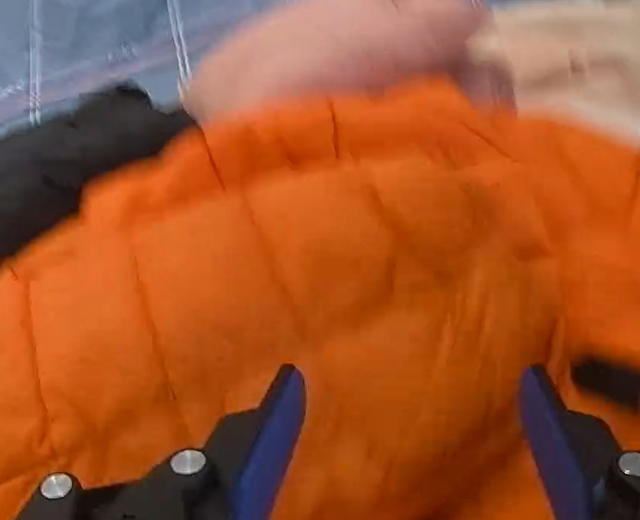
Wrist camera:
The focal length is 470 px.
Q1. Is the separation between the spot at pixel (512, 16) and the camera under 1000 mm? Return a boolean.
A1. True

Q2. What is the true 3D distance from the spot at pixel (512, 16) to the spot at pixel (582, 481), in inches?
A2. The distance is about 26.4 in.

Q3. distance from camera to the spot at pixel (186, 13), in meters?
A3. 0.811 m or so.

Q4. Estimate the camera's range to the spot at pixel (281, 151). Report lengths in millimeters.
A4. About 232 mm.

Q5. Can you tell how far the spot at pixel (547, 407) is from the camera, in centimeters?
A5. 9.0 cm or so.

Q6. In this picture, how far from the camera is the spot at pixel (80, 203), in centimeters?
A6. About 28.1 cm.

